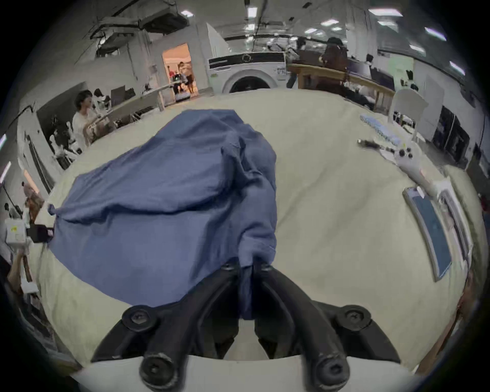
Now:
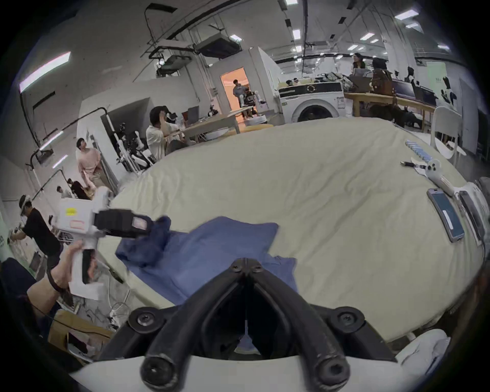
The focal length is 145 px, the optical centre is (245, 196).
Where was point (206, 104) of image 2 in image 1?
[143, 83]
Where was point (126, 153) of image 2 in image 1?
[58, 149]
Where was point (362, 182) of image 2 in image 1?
[285, 174]
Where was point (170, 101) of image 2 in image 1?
[106, 83]
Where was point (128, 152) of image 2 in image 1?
[61, 147]
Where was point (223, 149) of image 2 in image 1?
[129, 134]
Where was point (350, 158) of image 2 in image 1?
[271, 133]
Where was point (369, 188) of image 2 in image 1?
[297, 187]
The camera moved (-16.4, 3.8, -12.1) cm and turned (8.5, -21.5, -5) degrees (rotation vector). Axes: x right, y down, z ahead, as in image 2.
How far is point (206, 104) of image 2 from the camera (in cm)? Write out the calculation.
In image 1: (143, 83)
Lens distortion: too large to triangulate
Depth by eye ≈ 517.1 cm
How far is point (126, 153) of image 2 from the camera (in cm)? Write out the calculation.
In image 1: (58, 149)
Lens distortion: too large to triangulate
Depth by eye ≈ 237.6 cm
